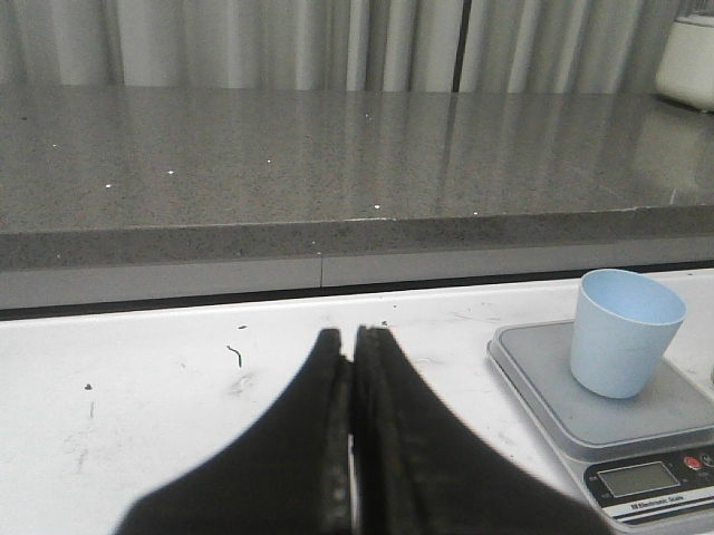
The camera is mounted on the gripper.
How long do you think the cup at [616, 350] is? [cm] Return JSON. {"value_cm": 10.2}
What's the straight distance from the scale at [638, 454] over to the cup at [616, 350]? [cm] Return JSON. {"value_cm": 7.9}
